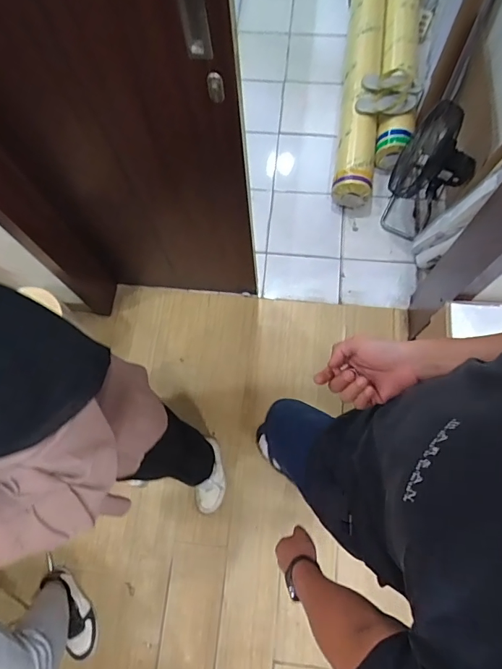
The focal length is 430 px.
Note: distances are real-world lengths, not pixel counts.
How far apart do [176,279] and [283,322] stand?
0.45 metres

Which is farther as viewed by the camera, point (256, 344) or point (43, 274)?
point (256, 344)

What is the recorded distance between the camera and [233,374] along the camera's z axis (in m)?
1.64

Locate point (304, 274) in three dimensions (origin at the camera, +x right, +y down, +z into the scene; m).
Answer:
(0.218, -0.242, 1.730)

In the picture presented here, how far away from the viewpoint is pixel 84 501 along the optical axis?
0.48m

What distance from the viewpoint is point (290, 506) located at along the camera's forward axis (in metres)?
1.41

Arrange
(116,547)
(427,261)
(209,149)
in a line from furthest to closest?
(427,261) → (116,547) → (209,149)

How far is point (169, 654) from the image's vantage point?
137.4cm

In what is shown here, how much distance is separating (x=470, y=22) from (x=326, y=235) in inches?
37.51

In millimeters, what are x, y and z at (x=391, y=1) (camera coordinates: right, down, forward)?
(629, -1490, 1910)

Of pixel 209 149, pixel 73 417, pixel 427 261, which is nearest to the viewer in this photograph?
pixel 73 417

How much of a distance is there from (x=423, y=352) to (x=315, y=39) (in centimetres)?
202.0

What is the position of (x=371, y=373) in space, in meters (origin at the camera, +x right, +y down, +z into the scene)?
(0.168, 0.055, 0.596)

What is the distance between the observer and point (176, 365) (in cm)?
164.1

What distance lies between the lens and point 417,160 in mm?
1640

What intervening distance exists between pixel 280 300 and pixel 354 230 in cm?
44.7

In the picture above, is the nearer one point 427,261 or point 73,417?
point 73,417

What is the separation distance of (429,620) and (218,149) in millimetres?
964

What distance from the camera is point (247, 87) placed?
1989 millimetres

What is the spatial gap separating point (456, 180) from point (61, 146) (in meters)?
1.33

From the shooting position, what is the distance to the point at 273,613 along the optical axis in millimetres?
1396

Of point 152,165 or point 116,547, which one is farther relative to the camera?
point 116,547

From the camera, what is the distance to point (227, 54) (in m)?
0.71
